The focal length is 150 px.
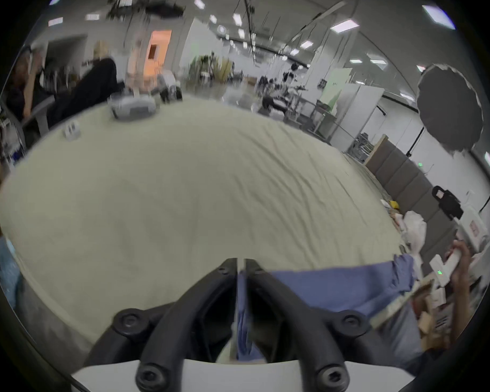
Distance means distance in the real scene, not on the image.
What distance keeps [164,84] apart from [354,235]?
1.064 m

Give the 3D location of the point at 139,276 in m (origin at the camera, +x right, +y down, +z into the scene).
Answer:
(-0.131, 0.102, 0.141)

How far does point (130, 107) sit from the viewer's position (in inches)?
14.45

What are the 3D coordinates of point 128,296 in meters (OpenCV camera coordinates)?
(-0.138, 0.122, 0.118)

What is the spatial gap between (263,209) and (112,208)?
11.06 inches

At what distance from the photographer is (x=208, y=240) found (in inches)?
8.56

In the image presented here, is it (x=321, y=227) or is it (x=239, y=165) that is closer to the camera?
(x=321, y=227)

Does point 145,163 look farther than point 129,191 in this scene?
Yes

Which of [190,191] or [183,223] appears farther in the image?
[190,191]

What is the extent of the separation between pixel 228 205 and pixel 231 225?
1.69 inches

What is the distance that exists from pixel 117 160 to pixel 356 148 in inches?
215.07

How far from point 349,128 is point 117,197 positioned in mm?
3612

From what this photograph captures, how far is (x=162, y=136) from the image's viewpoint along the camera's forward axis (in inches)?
14.80

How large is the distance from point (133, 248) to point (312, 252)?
0.306 m

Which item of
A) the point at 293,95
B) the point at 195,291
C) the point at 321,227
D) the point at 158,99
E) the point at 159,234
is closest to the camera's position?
the point at 195,291

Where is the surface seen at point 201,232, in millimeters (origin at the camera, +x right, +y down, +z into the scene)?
(-67, 56, 222)

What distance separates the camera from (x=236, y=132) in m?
0.547

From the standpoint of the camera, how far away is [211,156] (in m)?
0.376

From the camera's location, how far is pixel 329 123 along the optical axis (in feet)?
10.813

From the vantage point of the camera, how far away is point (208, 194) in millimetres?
282

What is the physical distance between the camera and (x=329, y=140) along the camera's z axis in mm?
3193

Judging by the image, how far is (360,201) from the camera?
21.15 inches

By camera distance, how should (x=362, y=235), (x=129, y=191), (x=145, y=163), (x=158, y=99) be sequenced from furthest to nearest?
(x=158, y=99)
(x=362, y=235)
(x=145, y=163)
(x=129, y=191)
